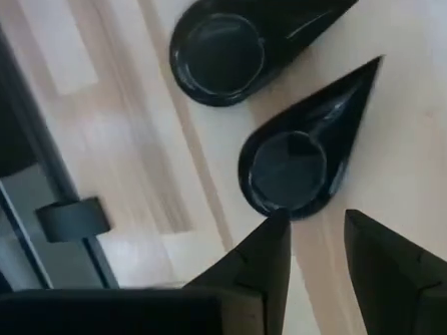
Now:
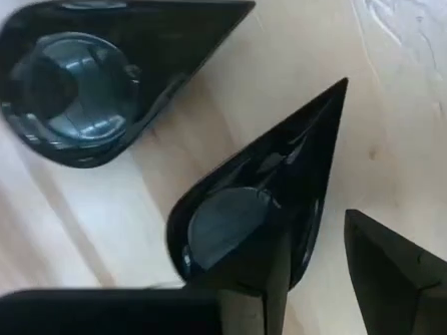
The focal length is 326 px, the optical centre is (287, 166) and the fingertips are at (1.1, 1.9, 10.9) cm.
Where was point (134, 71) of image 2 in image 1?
[262, 42]
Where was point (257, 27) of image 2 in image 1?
[355, 13]
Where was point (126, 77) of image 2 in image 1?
[257, 46]
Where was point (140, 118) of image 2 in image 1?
[261, 77]
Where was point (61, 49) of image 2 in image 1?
[220, 24]
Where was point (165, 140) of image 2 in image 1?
[276, 93]
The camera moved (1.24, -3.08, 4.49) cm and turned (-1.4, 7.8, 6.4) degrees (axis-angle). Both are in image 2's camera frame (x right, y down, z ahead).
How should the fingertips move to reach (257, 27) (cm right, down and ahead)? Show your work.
Same point in image 1: (355, 13)
Lens distortion: small
Without the rotation = (355, 13) rotated by (1.4, -7.8, -6.4) degrees = (293, 1)
Parallax in x = 293 - 257 = 36 px
Pixels from centre = 293 - 287 = 6 px
Depth = (focal length * move right - pixels from centre * move ahead) / parallax = (326 * 1.24 - 6 * 4.49) / 36 = (404.24 - 26.94) / 36 = 377.3 / 36 = 10.5 cm
Right of the camera = (x - centre x) * depth / focal length = (257 - 287) * 10.5 / 326 = -1.0 cm
Down from the camera = (y - centre y) * depth / focal length = (27 - 166) * 10.5 / 326 = -4.5 cm
From the fingertips = (right, down, depth) - fingertips = (-1.0, -4.5, 10.5) - (1.1, 1.9, 10.9) = (-2.1, -6.4, -0.4) cm
Would the fingertips close on that exact spot? no
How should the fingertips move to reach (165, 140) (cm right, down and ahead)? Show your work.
Same point in image 1: (276, 93)
Lens distortion: small
Without the rotation = (276, 93) rotated by (1.4, -7.8, -6.4) degrees = (222, 88)
Parallax in x = 222 - 165 = 57 px
Pixels from centre = 222 - 287 = -65 px
Depth = (focal length * move right - pixels from centre * move ahead) / parallax = (326 * 1.24 - (-65) * 4.49) / 57 = (404.24 - (-291.85)) / 57 = 696.09 / 57 = 12.2 cm
Right of the camera = (x - centre x) * depth / focal length = (165 - 287) * 12.2 / 326 = -4.6 cm
Down from the camera = (y - centre y) * depth / focal length = (140 - 166) * 12.2 / 326 = -1.0 cm
From the fingertips = (right, down, depth) - fingertips = (-4.6, -1.0, 12.2) - (1.1, 1.9, 10.9) = (-5.7, -2.9, 1.3) cm
Would the fingertips close on that exact spot? no
